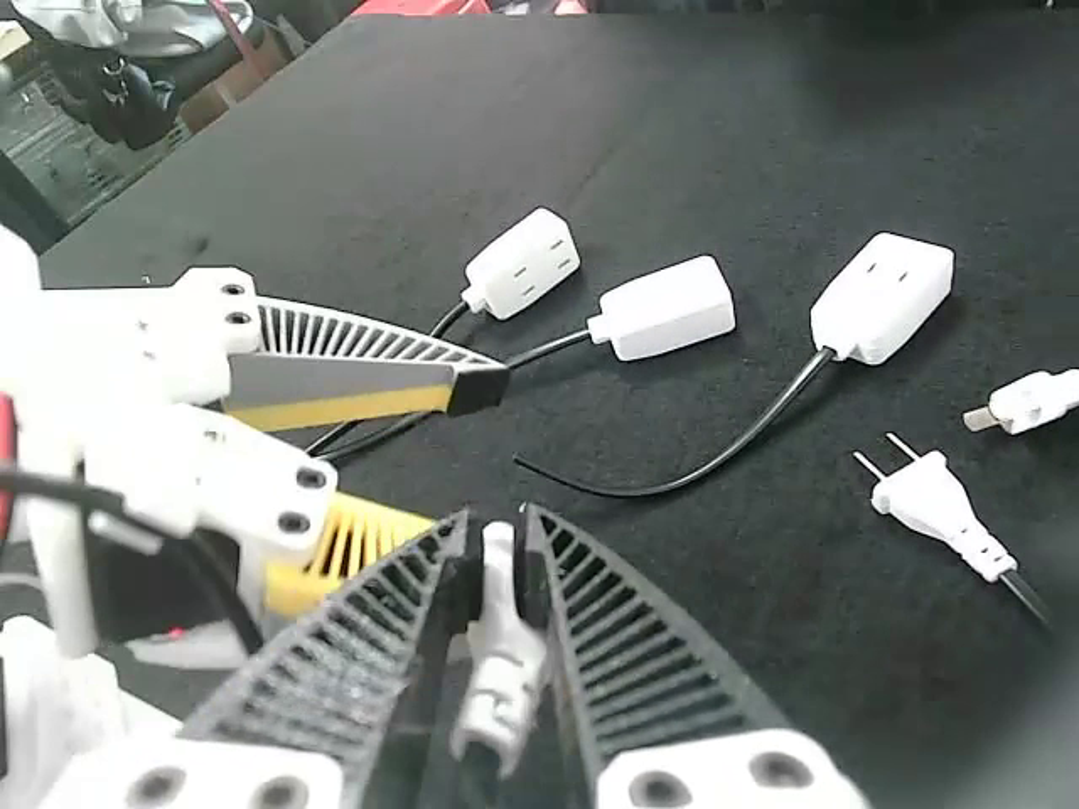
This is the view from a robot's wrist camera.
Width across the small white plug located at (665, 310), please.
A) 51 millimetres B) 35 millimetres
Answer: B)
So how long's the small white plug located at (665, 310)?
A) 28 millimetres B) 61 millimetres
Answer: B)
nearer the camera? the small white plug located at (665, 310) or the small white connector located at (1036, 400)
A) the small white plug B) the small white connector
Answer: B)
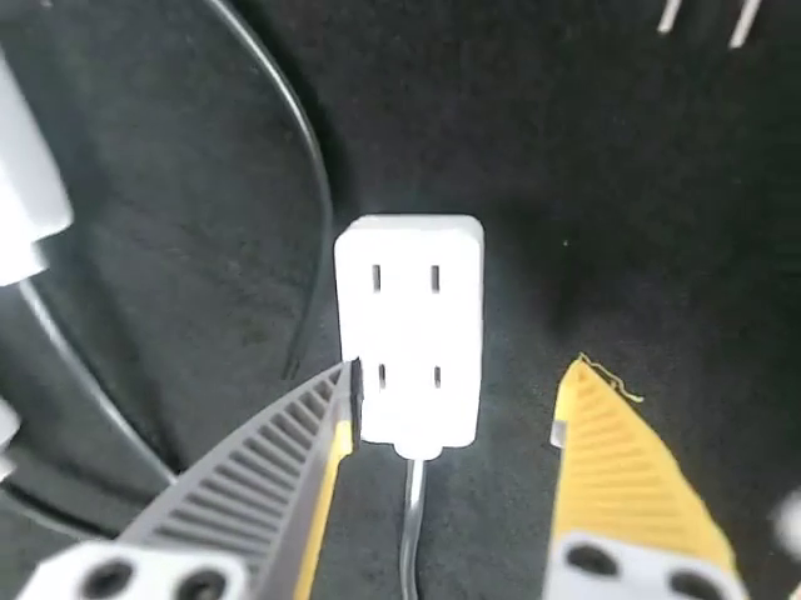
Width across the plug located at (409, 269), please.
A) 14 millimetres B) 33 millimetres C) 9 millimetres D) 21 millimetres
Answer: B)
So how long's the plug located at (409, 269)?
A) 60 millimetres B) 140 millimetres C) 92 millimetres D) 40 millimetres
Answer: A)
